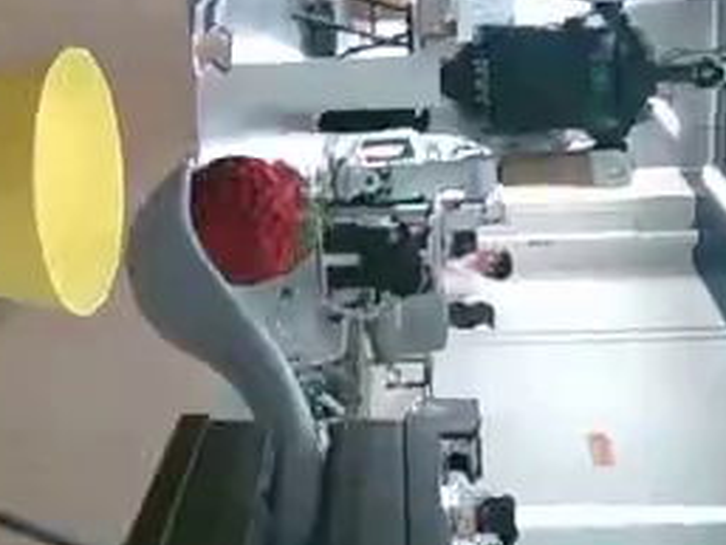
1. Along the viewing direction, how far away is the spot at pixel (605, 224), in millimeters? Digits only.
7550
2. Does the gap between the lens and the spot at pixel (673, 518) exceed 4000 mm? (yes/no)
yes
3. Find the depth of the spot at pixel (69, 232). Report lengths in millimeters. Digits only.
521
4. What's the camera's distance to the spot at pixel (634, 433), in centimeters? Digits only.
713
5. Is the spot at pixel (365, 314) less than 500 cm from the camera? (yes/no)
no
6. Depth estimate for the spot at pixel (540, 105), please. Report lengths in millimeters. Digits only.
2374
